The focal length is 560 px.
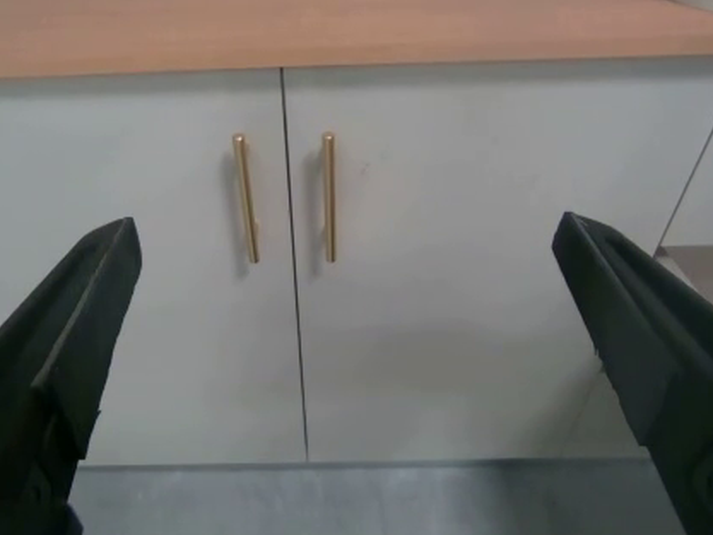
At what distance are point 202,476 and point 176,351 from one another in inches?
14.97

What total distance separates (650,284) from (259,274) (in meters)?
0.56

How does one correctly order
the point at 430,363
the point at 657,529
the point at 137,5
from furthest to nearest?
1. the point at 657,529
2. the point at 430,363
3. the point at 137,5

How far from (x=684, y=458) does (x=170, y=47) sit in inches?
18.59

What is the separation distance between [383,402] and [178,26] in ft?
1.90

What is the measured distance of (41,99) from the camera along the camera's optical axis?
47.3 cm

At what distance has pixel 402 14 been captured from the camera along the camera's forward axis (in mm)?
526

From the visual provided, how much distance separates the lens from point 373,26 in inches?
19.60

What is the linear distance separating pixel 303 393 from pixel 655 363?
750 mm

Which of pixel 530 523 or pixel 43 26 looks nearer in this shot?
pixel 43 26

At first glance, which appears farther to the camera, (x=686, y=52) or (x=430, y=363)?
(x=430, y=363)

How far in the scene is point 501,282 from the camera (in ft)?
2.24

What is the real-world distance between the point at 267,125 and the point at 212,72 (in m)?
0.07

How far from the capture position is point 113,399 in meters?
0.78

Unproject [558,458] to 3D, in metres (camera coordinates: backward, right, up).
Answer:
(-1.052, 0.364, -0.348)

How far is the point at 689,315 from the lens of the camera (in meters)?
0.10

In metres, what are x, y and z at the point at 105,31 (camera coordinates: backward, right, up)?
(-0.486, -0.230, 0.216)

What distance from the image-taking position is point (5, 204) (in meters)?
0.55

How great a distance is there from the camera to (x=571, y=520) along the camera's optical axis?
985mm

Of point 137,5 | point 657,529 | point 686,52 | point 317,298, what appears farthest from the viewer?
point 657,529

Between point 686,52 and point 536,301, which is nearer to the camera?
point 686,52

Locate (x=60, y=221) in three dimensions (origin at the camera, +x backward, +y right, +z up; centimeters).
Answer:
(-56.5, -31.4, 4.9)

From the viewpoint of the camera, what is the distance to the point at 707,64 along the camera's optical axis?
1.682ft
